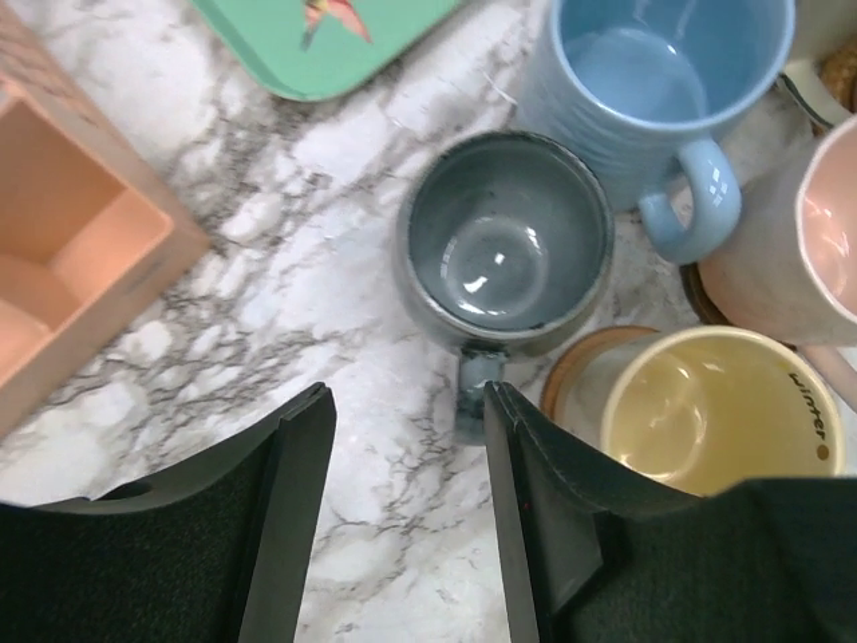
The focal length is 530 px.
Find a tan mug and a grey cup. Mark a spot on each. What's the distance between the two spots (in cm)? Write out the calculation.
Tan mug: at (710, 407), depth ≈ 24.8 cm
Grey cup: at (504, 235), depth ≈ 26.7 cm
Offset across the image ≈ 12.8 cm
Depth offset = 26.7 - 24.8 = 1.9 cm
Straight-line distance = √(offset across the image² + depth offset²) = √(12.8² + 1.9²) = 12.9 cm
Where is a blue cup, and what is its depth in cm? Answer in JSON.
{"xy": [635, 83], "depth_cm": 27.4}
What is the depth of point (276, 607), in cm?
9.3
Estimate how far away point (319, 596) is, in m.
0.281
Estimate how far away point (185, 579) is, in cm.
5.9
